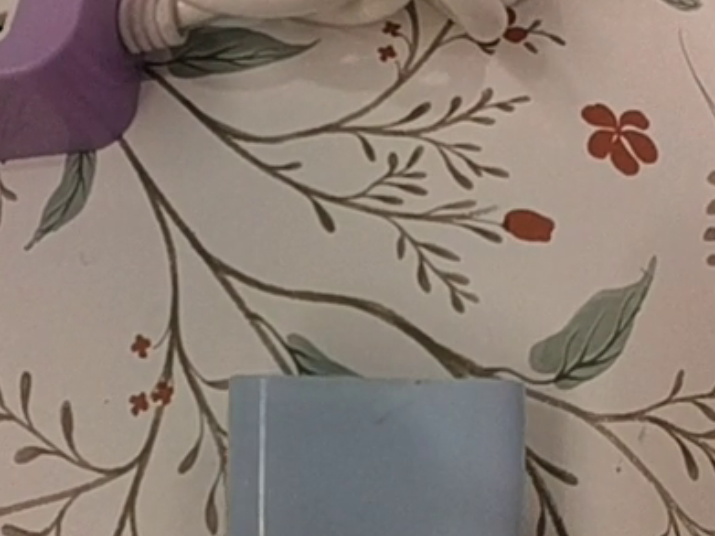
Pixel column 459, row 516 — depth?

Approx. 74 mm.

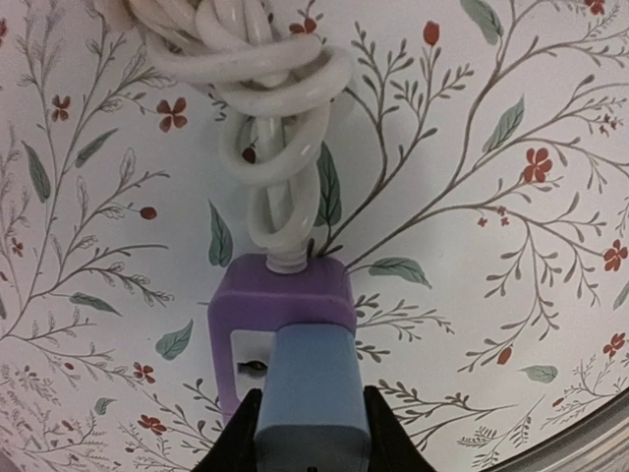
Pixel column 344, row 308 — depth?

Approx. 102 mm.

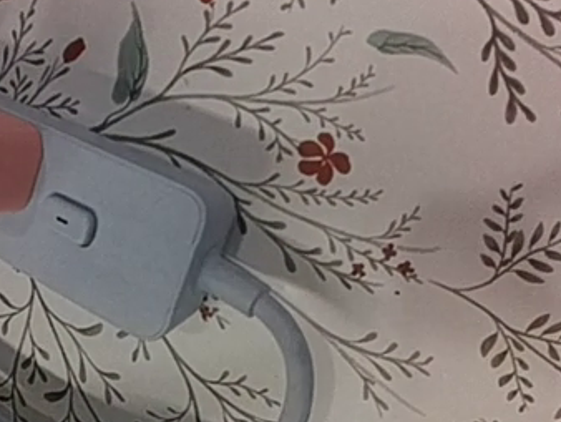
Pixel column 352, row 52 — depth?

Approx. 151 mm.

